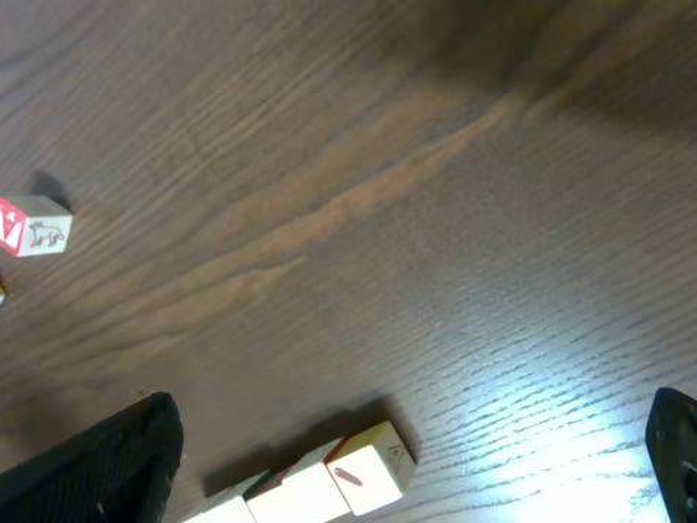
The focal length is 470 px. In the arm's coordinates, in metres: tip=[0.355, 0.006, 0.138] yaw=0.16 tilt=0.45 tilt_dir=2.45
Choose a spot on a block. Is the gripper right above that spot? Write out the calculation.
Block: at (29, 223)
Going straight down, the gripper lands at: (497, 304)
Error right in the picture ≈ -0.285 m
Error up in the picture ≈ 0.038 m
Picture right, in the arm's axes = (cos(yaw), sin(yaw)) = (cos(0.16), sin(0.16)) = (0.987, 0.159)
Picture up, in the arm's axes = (-sin(yaw), cos(yaw)) = (-0.159, 0.987)
Move = error right × picture right + error up × picture up = -0.285 × (0.987, 0.159) + 0.038 × (-0.159, 0.987) = (-0.287, -0.008) m
Target = tip + move = (0.355, 0.006) + (-0.287, -0.008) = (0.068, -0.002) m
Length of the move = √((-0.287)² + (-0.008)²) = 0.287 m
Lined up (within 0.02 m)? 0.287 ≥ 0.02, so no
